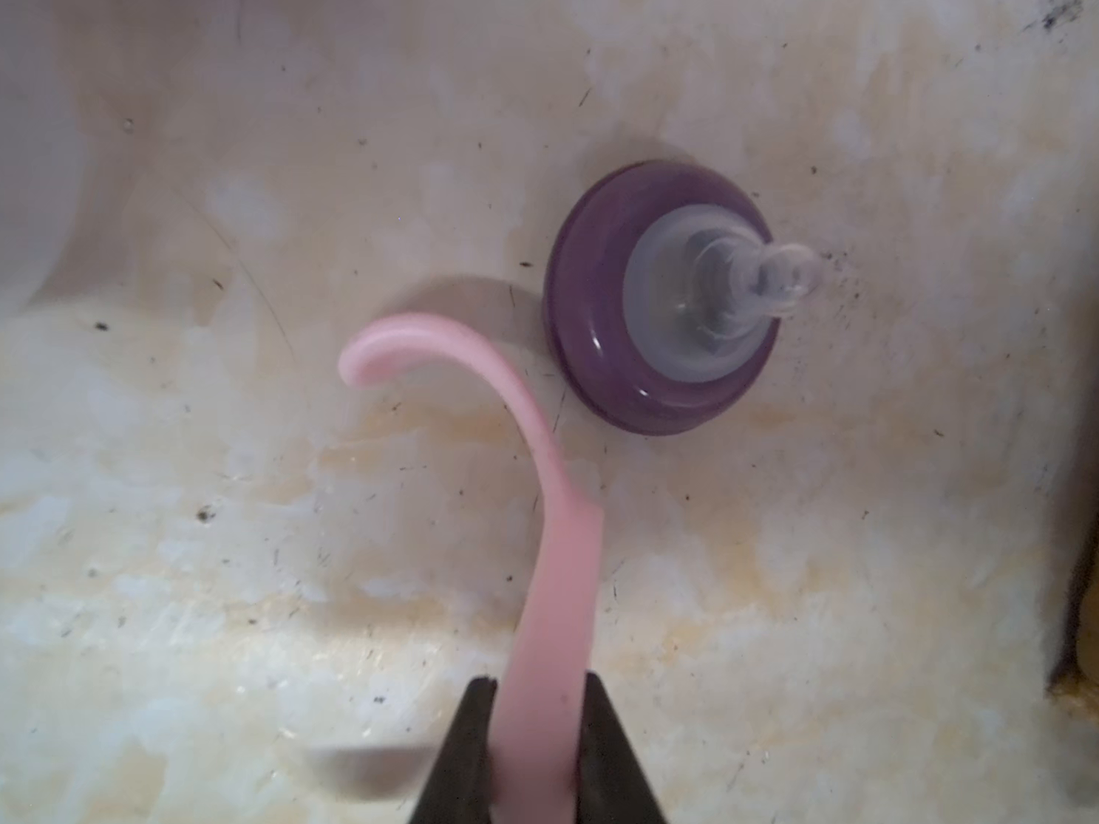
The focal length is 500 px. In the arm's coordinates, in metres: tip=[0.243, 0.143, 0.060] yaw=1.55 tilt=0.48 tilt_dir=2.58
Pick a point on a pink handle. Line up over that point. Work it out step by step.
Pink handle: pixel (536, 712)
Spot straight below the gripper: (533, 719)
Offset right in the picture ≈ -0.004 m
Offset up in the picture ≈ 0.011 m
Picture right, in the arm's axes = (cos(yaw), sin(yaw)) = (cos(1.55), sin(1.55)) = (0.021, 1.000)
Picture up, in the arm's axes = (-sin(yaw), cos(yaw)) = (-1.000, 0.021)
Move = offset right × picture right + offset up × picture up = -0.004 × (0.021, 1.000) + 0.011 × (-1.000, 0.021) = (-0.011, -0.004) m
New position = tip + move = (0.243, 0.143) + (-0.011, -0.004) = (0.232, 0.139) m
Distance to move = √((-0.011)² + (-0.004)²) = 0.012 m
Already lined up (within 0.02 m)? 0.012 < 0.02, so yes
